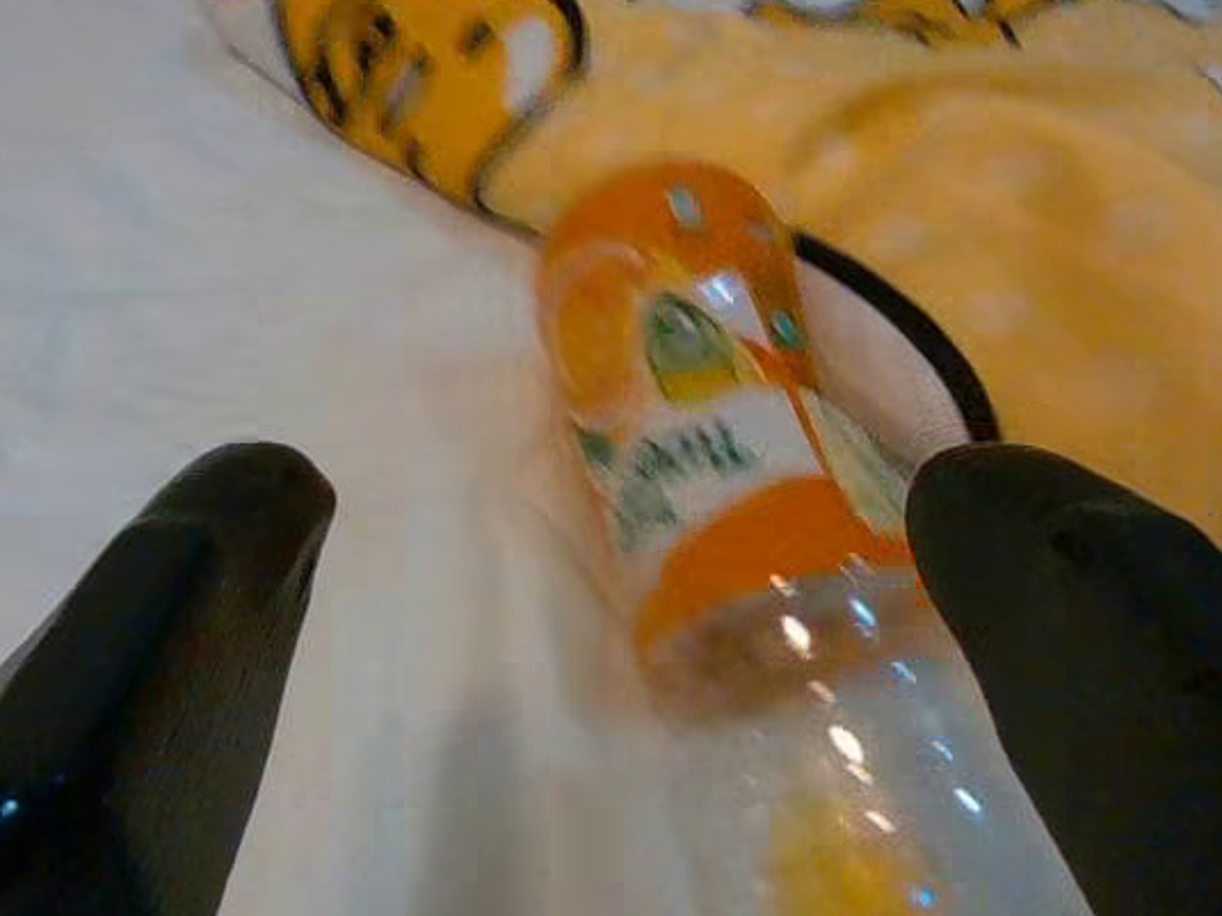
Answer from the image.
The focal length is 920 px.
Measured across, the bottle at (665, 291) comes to 4.2 cm.
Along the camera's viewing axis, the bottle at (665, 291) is 16.8 cm out.
